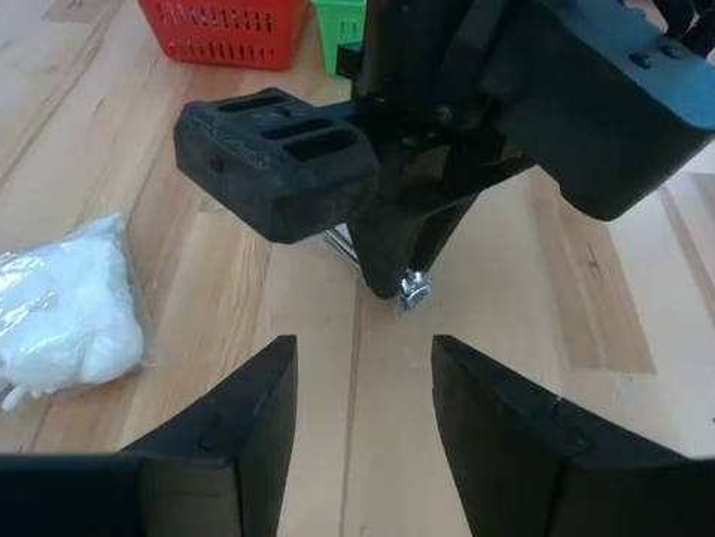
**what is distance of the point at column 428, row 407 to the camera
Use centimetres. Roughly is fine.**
Around 20 centimetres.

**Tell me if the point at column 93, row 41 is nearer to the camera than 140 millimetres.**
No.

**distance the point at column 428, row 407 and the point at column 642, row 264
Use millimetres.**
Best guess: 142 millimetres.

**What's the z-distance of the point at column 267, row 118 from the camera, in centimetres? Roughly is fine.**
About 15 centimetres from the camera.

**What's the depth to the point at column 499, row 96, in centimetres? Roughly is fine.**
Approximately 15 centimetres.

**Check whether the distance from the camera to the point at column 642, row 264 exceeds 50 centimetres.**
No.

